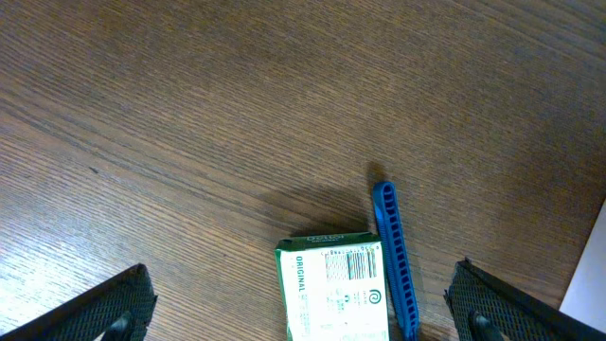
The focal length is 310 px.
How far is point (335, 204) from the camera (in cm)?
18.3
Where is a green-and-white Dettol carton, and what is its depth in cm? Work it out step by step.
Pixel: (331, 274)
Endpoints: (282, 292), (385, 285)
Apparent span = √((385 − 282)² + (292 − 285)²) = 103 px
Physical span ≈ 5.2 cm
Depth = focal length × physical span / apparent span = 310 × 5.2 / 103 = 15.7 cm
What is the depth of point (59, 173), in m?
0.18
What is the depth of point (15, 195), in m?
0.18
